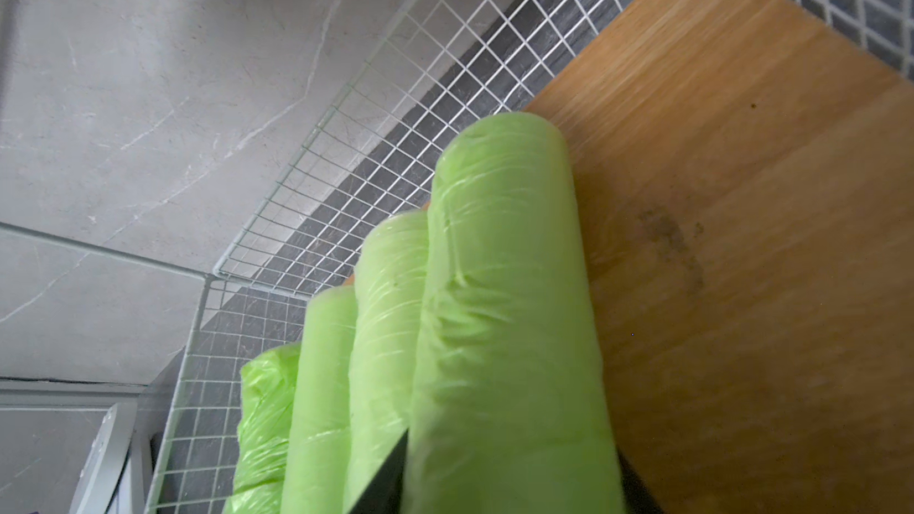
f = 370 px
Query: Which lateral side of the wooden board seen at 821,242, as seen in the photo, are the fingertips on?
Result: left
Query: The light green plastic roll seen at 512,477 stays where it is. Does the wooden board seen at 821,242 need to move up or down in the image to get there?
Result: down
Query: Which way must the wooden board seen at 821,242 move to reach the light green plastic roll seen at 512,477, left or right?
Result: left
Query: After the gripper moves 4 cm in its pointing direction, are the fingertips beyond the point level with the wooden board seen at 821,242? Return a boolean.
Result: true
